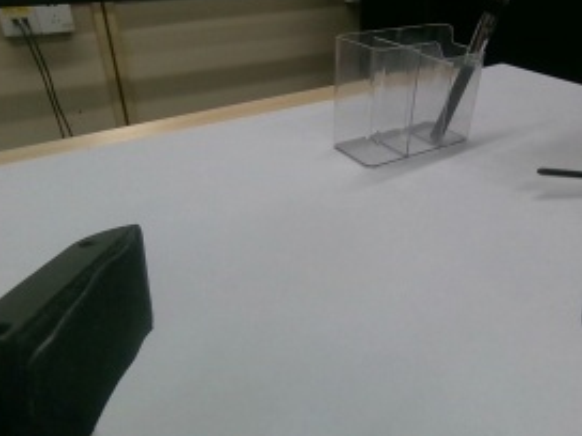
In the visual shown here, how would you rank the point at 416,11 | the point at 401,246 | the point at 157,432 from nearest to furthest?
the point at 157,432, the point at 401,246, the point at 416,11

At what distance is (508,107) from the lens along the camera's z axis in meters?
0.523

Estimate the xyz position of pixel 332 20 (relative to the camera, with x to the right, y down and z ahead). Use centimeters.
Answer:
(16.6, -77.7, 180.1)

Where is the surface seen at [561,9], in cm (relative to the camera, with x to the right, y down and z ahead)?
(60.5, -46.6, 98.8)

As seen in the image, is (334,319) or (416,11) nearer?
(334,319)

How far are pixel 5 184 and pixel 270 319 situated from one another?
265mm

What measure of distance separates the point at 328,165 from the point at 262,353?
21.1 cm

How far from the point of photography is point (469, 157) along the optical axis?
0.414 m

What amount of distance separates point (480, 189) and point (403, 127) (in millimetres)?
83

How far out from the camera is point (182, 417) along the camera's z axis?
19.9 centimetres

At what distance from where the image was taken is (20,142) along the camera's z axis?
1.377m

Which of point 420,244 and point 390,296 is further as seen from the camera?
point 420,244

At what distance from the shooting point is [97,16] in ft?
4.436

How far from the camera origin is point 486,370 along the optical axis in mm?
215

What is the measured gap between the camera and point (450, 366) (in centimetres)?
21.7

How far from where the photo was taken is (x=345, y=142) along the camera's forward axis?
413mm

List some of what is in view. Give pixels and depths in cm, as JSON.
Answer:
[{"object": "organiser", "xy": [401, 95], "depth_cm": 37.1}]

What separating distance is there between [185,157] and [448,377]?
0.296 meters
